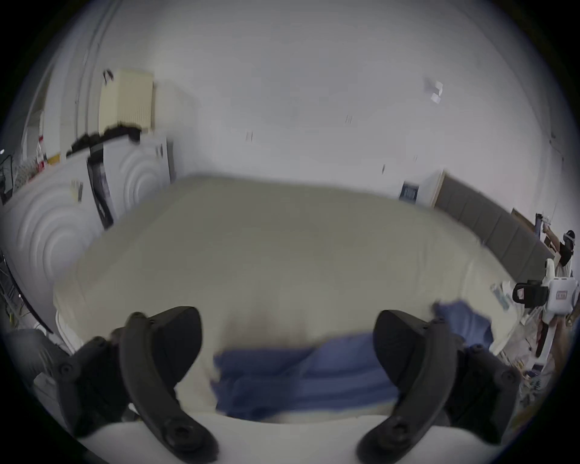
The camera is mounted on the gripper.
distance camera to pixel [334, 174] - 44.0 inches
pixel [204, 360] z distance from camera - 8.4 inches
pixel [257, 215] depth estimate - 25.9 inches
pixel [216, 256] vs pixel [403, 112] farther - pixel [403, 112]
pixel [285, 279] vs pixel [386, 218] closest - pixel [285, 279]
Distance (pixel [334, 174], pixel [285, 279]) - 36.8 inches
